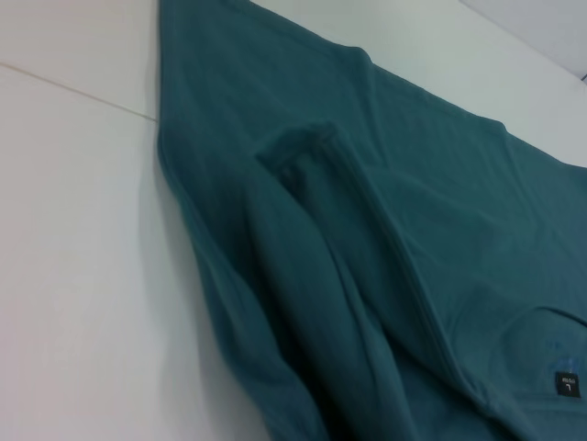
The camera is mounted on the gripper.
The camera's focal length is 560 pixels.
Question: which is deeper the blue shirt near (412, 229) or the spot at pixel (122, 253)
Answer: My answer is the blue shirt near (412, 229).

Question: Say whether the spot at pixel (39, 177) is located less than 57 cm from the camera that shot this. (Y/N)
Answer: Y

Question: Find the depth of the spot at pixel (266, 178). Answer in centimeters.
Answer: The depth is 30.5 cm.

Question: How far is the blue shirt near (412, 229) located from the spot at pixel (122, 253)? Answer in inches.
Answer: Roughly 8.0 in.

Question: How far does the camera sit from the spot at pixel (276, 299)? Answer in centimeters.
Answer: Its depth is about 26.4 cm.

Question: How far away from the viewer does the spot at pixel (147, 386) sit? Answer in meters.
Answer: The depth is 0.203 m.

